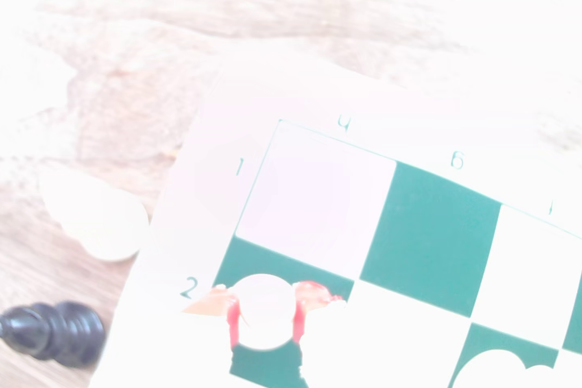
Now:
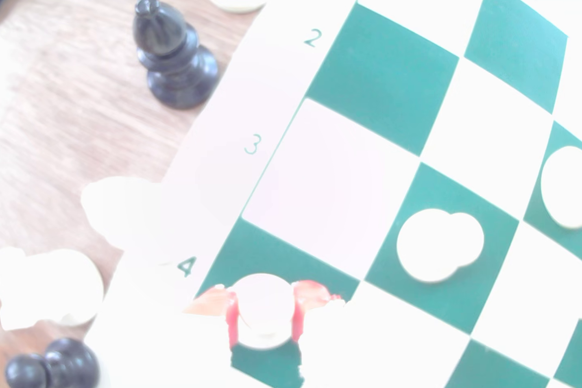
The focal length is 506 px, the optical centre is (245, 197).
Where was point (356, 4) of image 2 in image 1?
[235, 235]
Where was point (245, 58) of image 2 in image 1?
[126, 314]
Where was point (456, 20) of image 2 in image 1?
[353, 229]
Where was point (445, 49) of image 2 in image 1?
[338, 272]
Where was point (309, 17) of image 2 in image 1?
[185, 260]
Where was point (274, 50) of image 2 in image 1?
[152, 303]
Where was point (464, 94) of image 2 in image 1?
[359, 321]
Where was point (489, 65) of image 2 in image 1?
[392, 277]
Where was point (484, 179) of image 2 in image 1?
out of view
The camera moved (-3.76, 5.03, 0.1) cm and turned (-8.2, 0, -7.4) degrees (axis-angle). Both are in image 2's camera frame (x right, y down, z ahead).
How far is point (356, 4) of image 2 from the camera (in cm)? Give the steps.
Match in image 1: (235, 235)
Lens distortion: too large to triangulate
Depth ≈ 14.3 cm
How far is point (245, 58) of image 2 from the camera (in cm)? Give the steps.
Match in image 1: (126, 314)
Lens distortion: too large to triangulate
Depth ≈ 14.3 cm
